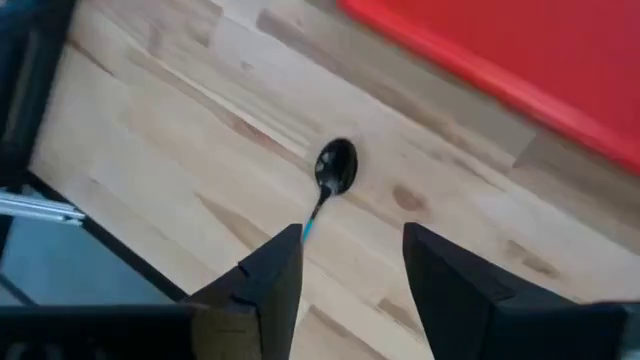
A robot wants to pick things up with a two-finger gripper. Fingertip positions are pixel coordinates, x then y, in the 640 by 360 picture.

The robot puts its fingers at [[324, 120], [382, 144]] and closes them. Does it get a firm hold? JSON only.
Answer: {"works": false, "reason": "slips"}

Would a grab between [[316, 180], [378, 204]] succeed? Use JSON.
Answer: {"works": false, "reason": "slips"}

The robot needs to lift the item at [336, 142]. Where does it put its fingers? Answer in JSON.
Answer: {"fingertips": [[310, 153], [366, 179]]}

